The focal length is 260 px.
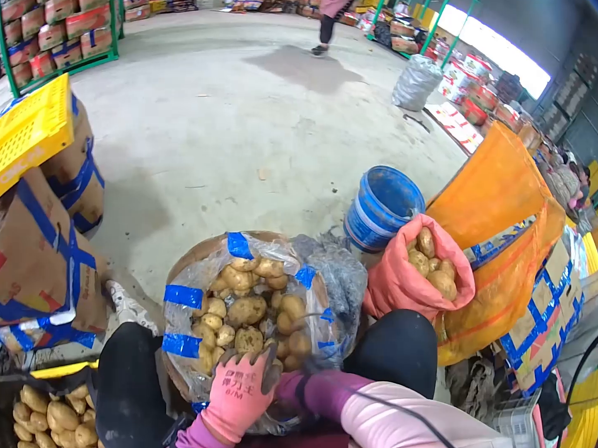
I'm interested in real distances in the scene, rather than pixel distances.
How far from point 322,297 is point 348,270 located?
0.710 feet

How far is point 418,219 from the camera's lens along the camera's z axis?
0.749 m

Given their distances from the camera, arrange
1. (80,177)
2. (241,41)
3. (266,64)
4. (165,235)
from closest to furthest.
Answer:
(80,177)
(165,235)
(266,64)
(241,41)

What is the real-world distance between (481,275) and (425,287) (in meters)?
0.250

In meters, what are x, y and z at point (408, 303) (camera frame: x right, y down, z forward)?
(0.324, 0.227, 0.672)

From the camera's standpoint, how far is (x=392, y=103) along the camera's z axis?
2029 mm

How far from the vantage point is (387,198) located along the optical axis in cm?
103.8

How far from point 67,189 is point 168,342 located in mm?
551

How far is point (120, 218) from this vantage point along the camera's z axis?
82.3 centimetres

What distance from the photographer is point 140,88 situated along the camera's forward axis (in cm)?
134.2

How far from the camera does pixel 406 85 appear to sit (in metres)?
1.876

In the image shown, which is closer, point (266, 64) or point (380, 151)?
point (380, 151)

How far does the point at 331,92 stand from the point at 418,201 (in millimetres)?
1377

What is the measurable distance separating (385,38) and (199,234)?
4.672 m

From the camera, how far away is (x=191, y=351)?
45.0 cm

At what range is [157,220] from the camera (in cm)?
86.5

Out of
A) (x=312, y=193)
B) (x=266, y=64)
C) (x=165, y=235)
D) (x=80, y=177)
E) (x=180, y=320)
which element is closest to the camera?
(x=180, y=320)

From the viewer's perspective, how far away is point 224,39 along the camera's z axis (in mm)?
1965

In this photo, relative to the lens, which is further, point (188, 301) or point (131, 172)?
point (131, 172)

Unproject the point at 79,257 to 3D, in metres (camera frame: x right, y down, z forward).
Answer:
(-0.589, 0.085, 0.496)

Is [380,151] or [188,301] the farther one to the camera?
[380,151]

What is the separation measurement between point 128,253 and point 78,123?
489 millimetres

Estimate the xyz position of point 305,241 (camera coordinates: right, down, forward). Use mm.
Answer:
(25, 62, 916)
